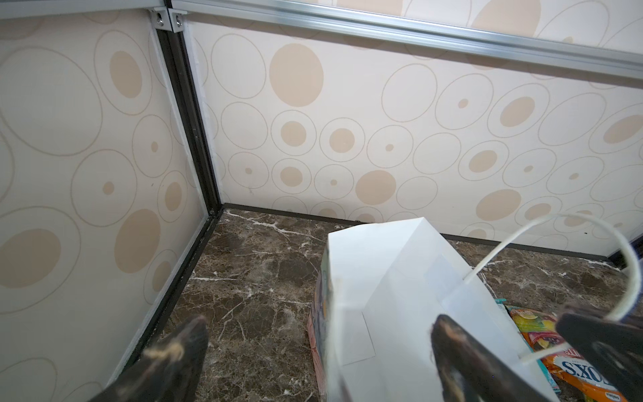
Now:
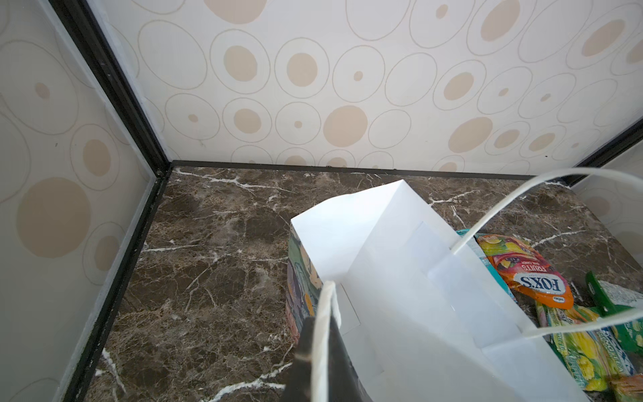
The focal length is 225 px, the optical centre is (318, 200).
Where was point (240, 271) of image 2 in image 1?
[270, 309]
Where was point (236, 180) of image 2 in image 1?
[275, 225]
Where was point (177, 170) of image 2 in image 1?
[227, 211]
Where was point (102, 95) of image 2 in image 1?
[187, 150]
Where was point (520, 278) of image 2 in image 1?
[562, 363]
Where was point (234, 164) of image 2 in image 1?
[275, 211]
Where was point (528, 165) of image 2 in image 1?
[567, 241]
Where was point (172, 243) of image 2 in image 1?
[215, 275]
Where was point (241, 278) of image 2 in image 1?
[270, 317]
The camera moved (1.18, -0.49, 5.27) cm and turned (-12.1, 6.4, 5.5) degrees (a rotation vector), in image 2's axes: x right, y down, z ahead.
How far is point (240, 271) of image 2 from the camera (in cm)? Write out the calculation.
In image 1: (270, 309)
Lens distortion: small, but non-square pixels can throw off triangulation
Depth ≈ 40.5 cm
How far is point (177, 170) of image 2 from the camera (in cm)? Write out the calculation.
In image 1: (227, 211)
Lens distortion: small
Without the rotation = (227, 211) rotated by (12.1, -6.4, -5.5) degrees = (195, 173)
Shift in x = 195 - 177 = 18 px
Pixels from centre = 195 - 318 = -123 px
Depth = (focal length · move right - pixels from centre · move ahead) / shift = (225 · 1.18 - (-123) · 5.27) / 18 = (265.5 - (-648.21)) / 18 = 913.71 / 18 = 50.8 cm
